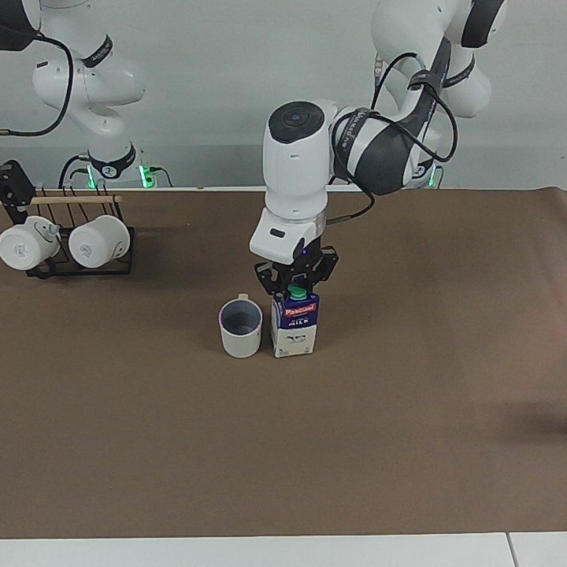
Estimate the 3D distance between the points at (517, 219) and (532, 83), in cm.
83.2
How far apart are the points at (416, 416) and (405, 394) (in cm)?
4.7
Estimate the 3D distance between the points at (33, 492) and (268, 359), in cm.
46.9
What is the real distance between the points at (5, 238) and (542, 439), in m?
1.08
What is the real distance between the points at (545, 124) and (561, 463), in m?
1.47
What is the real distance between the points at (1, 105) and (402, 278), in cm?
151.1
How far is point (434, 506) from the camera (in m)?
0.81
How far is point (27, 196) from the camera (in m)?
0.65
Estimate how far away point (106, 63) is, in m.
1.05
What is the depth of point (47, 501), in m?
0.81
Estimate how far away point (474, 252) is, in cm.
113.5
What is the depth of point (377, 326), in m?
1.02
